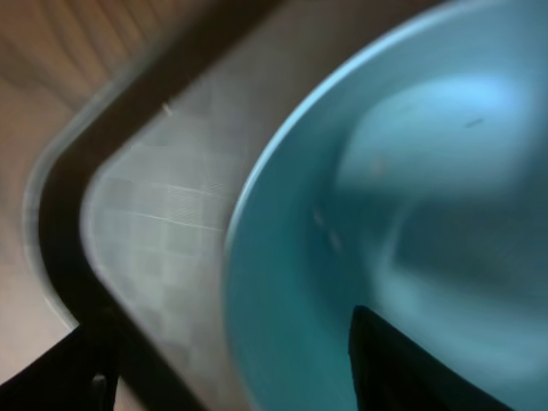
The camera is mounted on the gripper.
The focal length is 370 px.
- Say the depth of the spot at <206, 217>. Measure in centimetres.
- 12.7 cm
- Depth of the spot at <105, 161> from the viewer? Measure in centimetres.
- 12.6 cm
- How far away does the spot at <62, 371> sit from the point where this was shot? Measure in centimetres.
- 6.5 cm
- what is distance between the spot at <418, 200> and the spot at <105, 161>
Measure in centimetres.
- 10.4 cm
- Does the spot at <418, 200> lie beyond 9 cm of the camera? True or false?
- true
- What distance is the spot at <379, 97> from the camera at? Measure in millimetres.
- 108 mm
